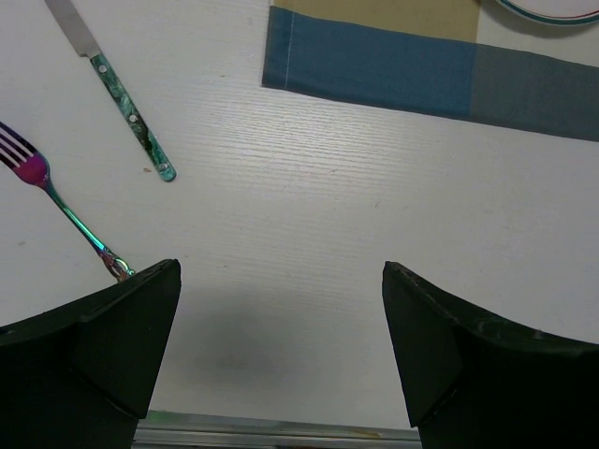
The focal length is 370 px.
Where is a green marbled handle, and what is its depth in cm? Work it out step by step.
Location: (165, 168)
Edge pixels: (95, 56), (171, 180)
Apparent size = √((171 − 95)² + (180 − 56)²) = 145 px
Physical size ≈ 11.8 cm
Depth = focal length × physical size ÷ apparent size = 370 × 11.8 ÷ 145 = 30.1 cm
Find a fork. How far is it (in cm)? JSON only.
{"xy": [20, 156], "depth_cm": 29.9}
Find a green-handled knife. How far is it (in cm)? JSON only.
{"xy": [78, 33], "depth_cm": 29.9}
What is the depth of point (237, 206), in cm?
31.7
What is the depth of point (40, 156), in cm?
30.1
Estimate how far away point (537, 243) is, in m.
0.34
